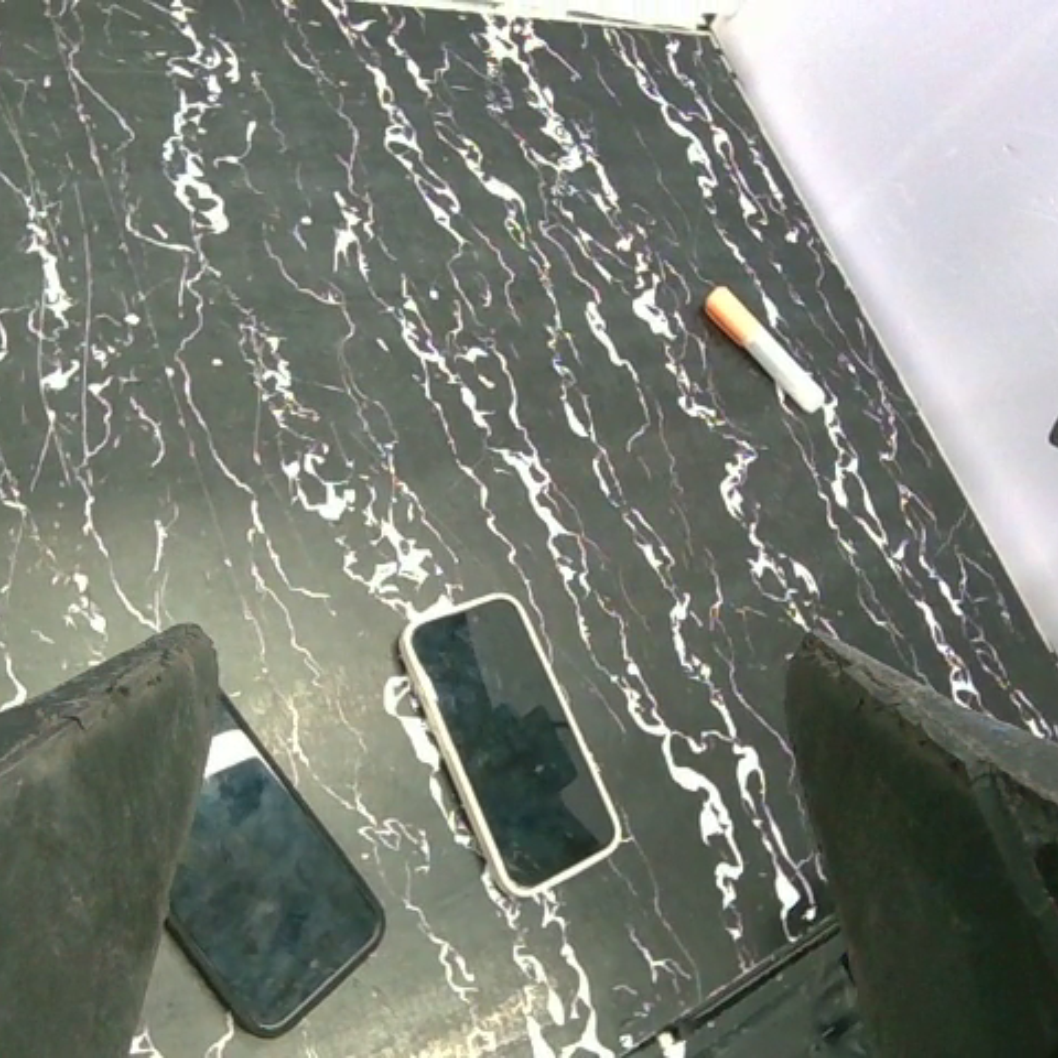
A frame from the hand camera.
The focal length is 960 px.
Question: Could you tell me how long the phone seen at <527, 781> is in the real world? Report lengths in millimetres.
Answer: 151 millimetres

